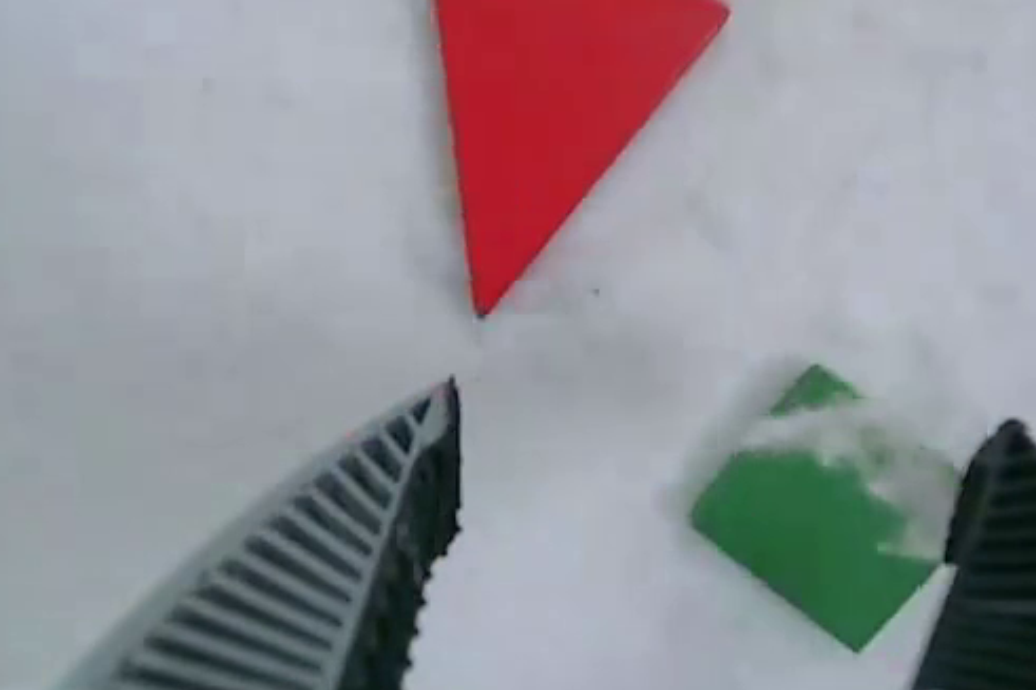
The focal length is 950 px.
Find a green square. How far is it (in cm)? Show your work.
Position in the image: (815, 532)
Opposite edges: (770, 588), (896, 426)
Span in the image = √((896 − 770)² + (588 − 426)²) = 205 px
Physical span ≈ 3.4 cm
Distance from the camera = focal length × physical span / span in the image = 950 × 3.4 / 205 = 15.8 cm
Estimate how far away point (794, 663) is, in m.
0.17
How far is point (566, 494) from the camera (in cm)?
16.9
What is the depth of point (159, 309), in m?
0.18
